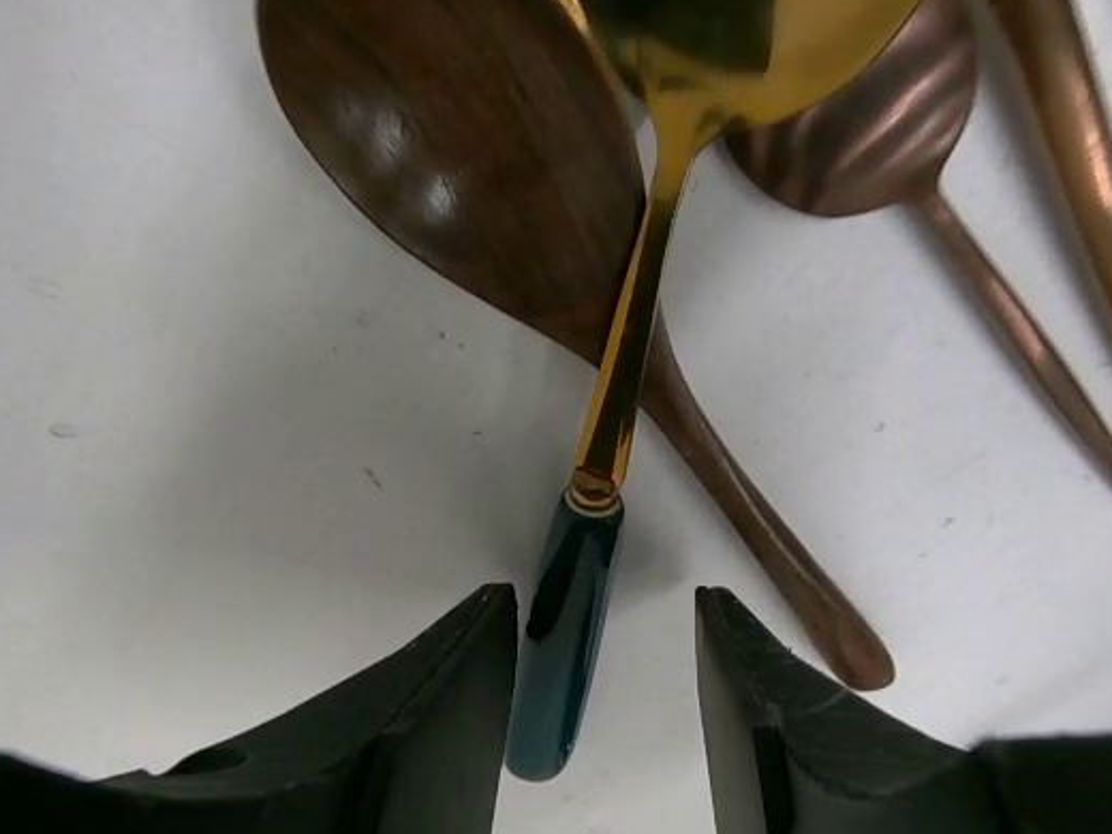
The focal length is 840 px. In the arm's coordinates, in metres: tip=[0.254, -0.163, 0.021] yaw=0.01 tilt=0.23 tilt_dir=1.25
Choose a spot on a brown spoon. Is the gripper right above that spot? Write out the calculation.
Brown spoon: pixel (480, 148)
Going straight down, the gripper lands at: (599, 603)
Offset right in the picture ≈ -0.011 m
Offset up in the picture ≈ 0.079 m
Picture right, in the arm's axes = (cos(yaw), sin(yaw)) = (cos(0.01), sin(0.01)) = (1.000, 0.010)
Picture up, in the arm's axes = (-sin(yaw), cos(yaw)) = (-0.010, 1.000)
Move = offset right × picture right + offset up × picture up = -0.011 × (1.000, 0.010) + 0.079 × (-0.010, 1.000) = (-0.012, 0.079) m
Target = tip + move = (0.254, -0.163) + (-0.012, 0.079) = (0.242, -0.084) m
Distance to move = √((-0.012)² + 0.079²) = 0.080 m
Lined up (within 0.02 m)? 0.080 ≥ 0.02, so no
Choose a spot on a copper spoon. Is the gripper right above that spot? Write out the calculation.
Copper spoon: pixel (862, 137)
Going straight down, the gripper lands at: (599, 603)
Offset right in the picture ≈ 0.035 m
Offset up in the picture ≈ 0.079 m
Picture right, in the arm's axes = (cos(yaw), sin(yaw)) = (cos(0.01), sin(0.01)) = (1.000, 0.010)
Picture up, in the arm's axes = (-sin(yaw), cos(yaw)) = (-0.010, 1.000)
Move = offset right × picture right + offset up × picture up = 0.035 × (1.000, 0.010) + 0.079 × (-0.010, 1.000) = (0.034, 0.079) m
Target = tip + move = (0.254, -0.163) + (0.034, 0.079) = (0.288, -0.084) m
Distance to move = √(0.034² + 0.079²) = 0.086 m
Lined up (within 0.02 m)? 0.086 ≥ 0.02, so no
